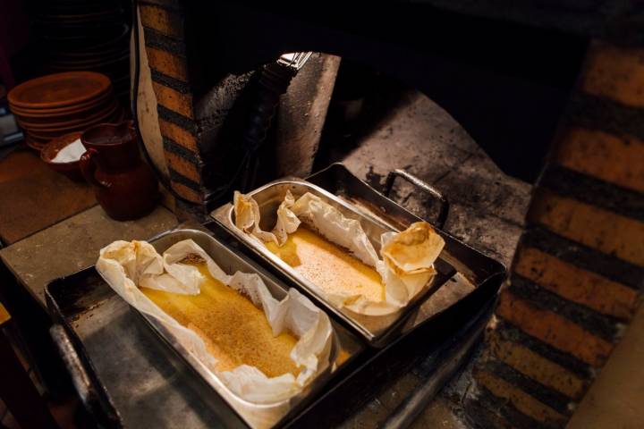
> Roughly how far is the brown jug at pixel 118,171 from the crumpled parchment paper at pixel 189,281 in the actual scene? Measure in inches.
Approximately 10.7 in.
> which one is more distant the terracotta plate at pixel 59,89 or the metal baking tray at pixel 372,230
The terracotta plate.
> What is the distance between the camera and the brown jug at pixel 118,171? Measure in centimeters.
Approximately 100.7 cm.
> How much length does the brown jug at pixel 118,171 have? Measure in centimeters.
Approximately 15.7 cm.
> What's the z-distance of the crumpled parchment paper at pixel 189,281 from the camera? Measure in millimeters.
Approximately 833 mm.
